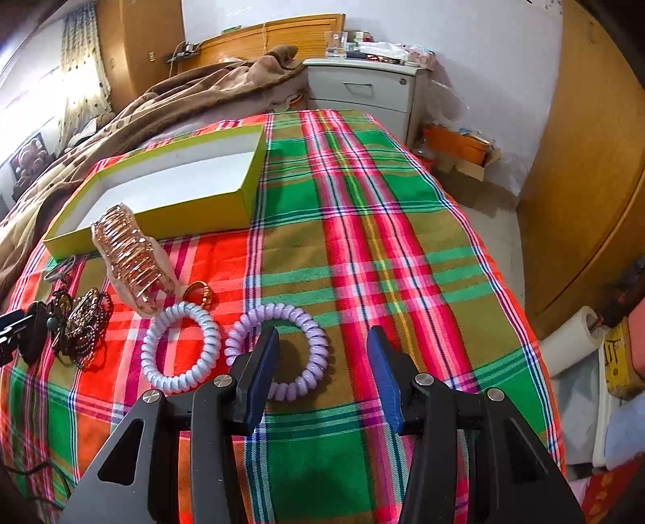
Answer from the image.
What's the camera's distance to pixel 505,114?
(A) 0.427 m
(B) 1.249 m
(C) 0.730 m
C

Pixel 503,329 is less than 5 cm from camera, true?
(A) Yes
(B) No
B

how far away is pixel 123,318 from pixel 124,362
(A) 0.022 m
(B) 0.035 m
B

